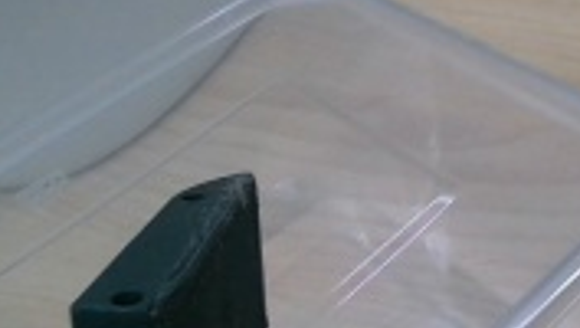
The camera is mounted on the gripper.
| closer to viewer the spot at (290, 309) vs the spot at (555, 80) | the spot at (290, 309) |
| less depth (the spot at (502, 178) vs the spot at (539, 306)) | the spot at (539, 306) |
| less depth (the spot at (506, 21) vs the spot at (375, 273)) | the spot at (375, 273) |
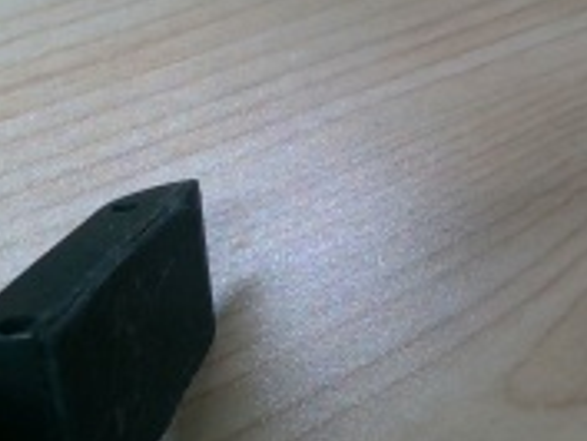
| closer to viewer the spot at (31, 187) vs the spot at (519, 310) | the spot at (519, 310) |
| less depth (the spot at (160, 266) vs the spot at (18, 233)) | the spot at (160, 266) |
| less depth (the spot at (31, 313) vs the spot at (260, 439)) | the spot at (31, 313) |
